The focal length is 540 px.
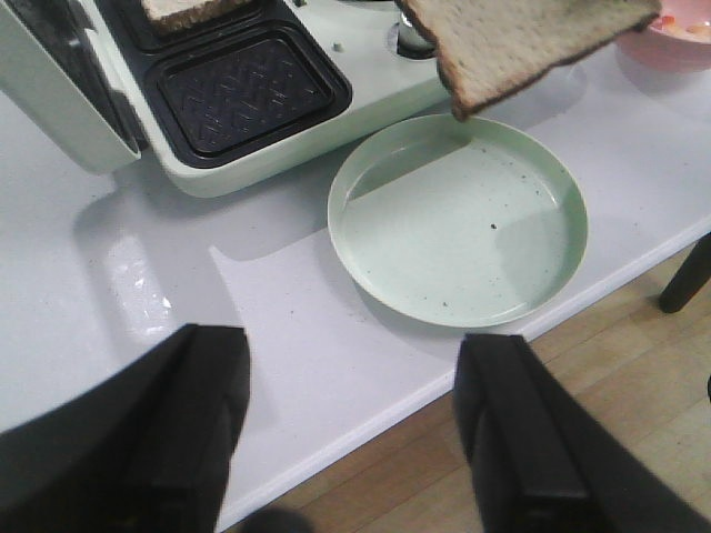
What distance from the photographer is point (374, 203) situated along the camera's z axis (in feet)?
1.358

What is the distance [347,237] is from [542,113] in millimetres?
208

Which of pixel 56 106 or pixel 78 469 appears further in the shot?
pixel 56 106

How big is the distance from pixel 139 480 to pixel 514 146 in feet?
1.326

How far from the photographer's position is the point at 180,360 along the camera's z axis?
0.322ft

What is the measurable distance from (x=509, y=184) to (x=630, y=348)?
2.995ft

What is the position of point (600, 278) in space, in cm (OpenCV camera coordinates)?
(17.0, 2.5, 38.3)

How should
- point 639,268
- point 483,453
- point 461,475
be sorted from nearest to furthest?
point 483,453
point 639,268
point 461,475

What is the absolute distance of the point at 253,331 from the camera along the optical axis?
0.368 meters

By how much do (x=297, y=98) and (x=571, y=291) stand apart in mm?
240

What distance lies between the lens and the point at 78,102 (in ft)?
0.908

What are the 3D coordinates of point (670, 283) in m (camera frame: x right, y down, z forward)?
(0.662, 0.088, 1.159)

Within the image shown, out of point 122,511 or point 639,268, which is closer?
point 122,511

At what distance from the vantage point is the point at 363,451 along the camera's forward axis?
334 millimetres

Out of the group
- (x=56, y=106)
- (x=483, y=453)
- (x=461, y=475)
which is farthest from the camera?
(x=461, y=475)

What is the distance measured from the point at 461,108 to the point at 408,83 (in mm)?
159

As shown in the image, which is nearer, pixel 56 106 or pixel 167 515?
pixel 167 515

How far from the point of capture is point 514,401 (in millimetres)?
89

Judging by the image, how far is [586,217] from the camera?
387 millimetres

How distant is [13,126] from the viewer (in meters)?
0.475

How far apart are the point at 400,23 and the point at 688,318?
1086 mm

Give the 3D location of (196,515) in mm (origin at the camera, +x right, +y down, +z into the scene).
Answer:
(-22, 38, 76)

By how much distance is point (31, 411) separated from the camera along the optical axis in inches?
13.55
